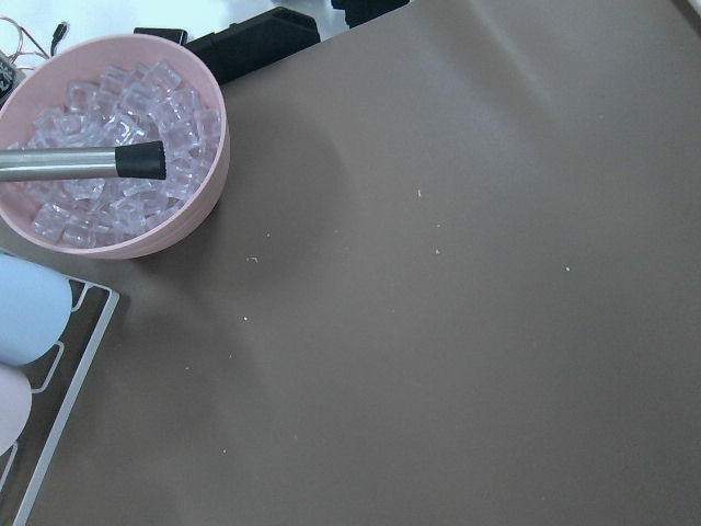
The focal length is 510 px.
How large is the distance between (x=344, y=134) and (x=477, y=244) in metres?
0.17

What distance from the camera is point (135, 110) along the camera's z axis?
1.523 feet

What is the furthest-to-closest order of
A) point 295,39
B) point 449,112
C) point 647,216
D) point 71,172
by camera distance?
point 295,39 > point 449,112 > point 647,216 > point 71,172

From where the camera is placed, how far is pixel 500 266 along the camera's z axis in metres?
0.45

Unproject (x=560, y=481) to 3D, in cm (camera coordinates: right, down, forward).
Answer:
(16.3, 16.8, 39.6)

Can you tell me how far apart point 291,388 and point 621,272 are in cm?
30.2

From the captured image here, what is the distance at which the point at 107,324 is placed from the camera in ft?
1.51

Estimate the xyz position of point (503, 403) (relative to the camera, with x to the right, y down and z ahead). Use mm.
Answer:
(124, 113, 416)

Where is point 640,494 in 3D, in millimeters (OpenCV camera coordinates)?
(222, 176, 389)

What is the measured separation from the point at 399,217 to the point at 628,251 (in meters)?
0.20

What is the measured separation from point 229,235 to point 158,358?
0.13m

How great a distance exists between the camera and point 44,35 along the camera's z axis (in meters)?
0.70

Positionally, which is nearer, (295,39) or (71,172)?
(71,172)

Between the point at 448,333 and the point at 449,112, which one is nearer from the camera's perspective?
the point at 448,333

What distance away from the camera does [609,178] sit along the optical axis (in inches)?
18.49

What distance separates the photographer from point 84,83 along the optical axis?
46.6 cm

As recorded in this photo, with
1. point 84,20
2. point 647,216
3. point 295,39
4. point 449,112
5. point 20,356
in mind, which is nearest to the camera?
point 20,356

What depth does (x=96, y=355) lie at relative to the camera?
1.486ft

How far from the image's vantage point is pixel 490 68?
515 mm

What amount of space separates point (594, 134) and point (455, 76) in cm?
14.6

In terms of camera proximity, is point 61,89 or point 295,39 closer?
point 61,89

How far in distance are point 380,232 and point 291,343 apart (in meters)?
0.13

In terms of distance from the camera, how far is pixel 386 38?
0.54 metres
